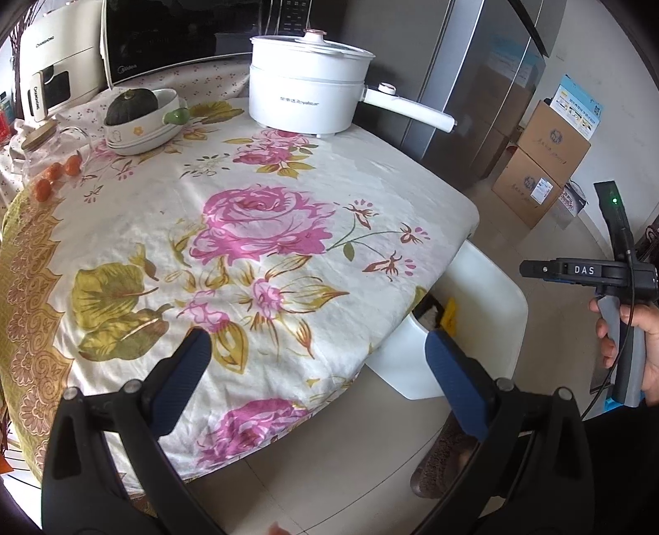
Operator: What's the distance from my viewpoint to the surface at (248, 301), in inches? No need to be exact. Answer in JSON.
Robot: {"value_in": 9}
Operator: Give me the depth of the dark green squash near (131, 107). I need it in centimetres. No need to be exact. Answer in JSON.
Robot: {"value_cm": 26}
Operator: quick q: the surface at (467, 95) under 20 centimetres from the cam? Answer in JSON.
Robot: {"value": false}
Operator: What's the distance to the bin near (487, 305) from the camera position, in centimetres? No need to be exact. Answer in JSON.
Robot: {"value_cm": 44}
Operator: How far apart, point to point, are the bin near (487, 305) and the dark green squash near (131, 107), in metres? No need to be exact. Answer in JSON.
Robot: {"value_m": 0.75}
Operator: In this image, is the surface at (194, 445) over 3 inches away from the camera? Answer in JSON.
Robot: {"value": true}
